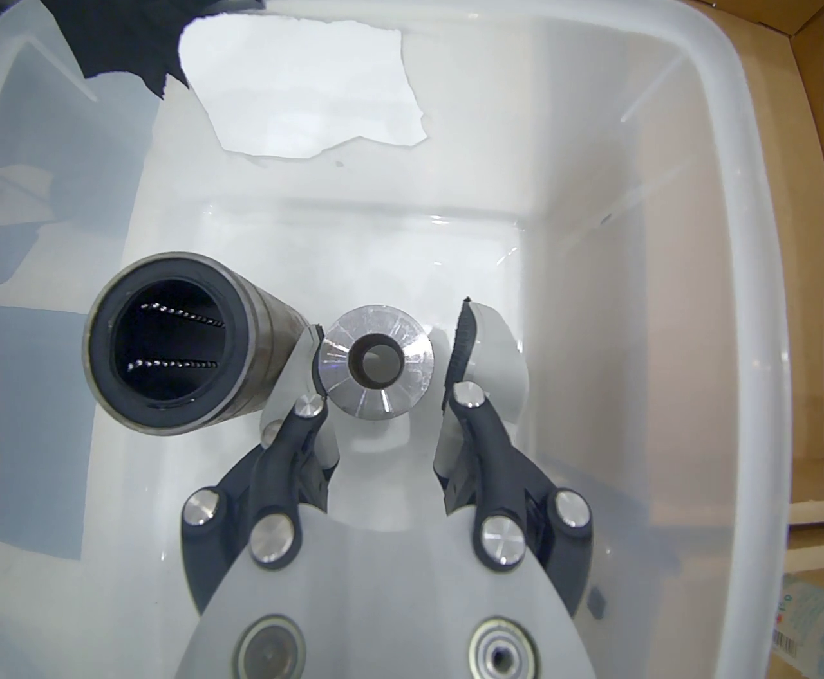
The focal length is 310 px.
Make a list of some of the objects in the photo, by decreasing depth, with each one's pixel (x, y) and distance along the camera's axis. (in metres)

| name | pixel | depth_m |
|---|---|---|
| clear plastic bin | [591, 173] | 0.111 |
| metal cylindrical bearing | [375, 362] | 0.105 |
| metal cylindrical bearing | [176, 343] | 0.098 |
| torn white paper | [267, 85] | 0.093 |

